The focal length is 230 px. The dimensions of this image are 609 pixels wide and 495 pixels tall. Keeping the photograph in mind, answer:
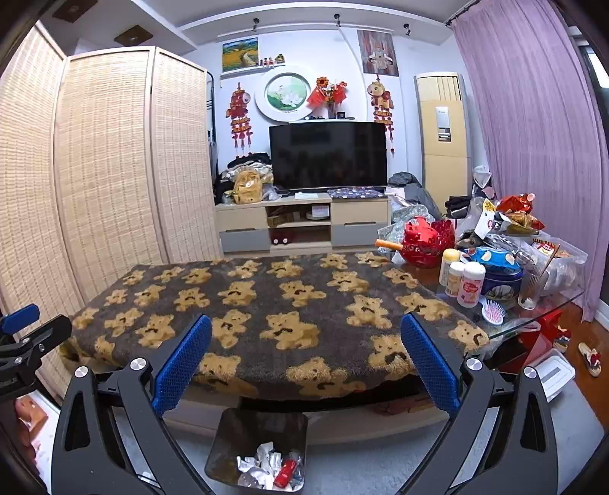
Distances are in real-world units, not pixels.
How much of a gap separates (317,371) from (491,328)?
15.27 inches

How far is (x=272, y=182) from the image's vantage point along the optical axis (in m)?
2.051

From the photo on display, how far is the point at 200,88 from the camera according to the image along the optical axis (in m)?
1.073

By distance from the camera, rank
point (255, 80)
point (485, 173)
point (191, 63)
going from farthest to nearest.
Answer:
point (255, 80)
point (485, 173)
point (191, 63)

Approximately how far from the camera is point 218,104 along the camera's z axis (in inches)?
77.95

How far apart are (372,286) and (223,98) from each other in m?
2.380

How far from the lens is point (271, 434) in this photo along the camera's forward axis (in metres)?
0.447

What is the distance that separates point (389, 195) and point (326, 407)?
66.35 inches

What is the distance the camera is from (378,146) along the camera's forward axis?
197.4cm

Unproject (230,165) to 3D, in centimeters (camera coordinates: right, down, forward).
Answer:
(-68.7, -78.7, 200.8)

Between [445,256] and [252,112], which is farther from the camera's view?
[252,112]

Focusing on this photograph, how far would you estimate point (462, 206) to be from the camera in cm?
153.4

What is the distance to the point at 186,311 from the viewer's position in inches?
21.09

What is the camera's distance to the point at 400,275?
0.649 m

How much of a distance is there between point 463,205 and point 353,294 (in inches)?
61.81

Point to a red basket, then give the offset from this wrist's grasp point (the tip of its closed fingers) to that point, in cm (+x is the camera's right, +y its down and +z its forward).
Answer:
(428, 242), offset (38.8, -6.2, 53.0)

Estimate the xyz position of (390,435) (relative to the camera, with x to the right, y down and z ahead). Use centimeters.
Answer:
(25.6, 54.8, 50.0)

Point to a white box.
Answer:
[552, 375]

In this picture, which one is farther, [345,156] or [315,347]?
[345,156]
